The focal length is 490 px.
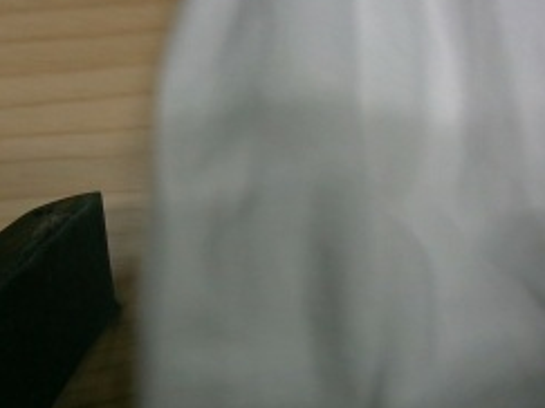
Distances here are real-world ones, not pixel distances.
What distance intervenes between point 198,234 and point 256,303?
0.022m

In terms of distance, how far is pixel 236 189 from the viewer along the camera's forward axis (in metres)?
0.118

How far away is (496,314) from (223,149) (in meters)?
0.076

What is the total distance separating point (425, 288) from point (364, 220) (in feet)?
0.067

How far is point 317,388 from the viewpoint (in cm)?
10.5

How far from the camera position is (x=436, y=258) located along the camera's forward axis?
4.43 inches

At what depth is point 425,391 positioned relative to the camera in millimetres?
102

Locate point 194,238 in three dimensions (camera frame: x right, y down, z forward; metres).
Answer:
(-0.019, 0.008, 0.117)

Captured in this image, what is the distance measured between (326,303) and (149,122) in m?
0.070

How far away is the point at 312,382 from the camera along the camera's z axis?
0.106m

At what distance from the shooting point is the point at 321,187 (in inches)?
4.53

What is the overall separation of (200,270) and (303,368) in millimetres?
32

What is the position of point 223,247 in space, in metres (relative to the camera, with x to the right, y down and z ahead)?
(-0.011, 0.010, 0.115)

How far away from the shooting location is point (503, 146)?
0.401ft

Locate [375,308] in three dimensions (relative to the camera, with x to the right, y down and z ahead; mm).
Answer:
(23, 23, 107)

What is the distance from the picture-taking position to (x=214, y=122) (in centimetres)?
12.4

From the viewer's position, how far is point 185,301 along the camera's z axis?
0.113 m
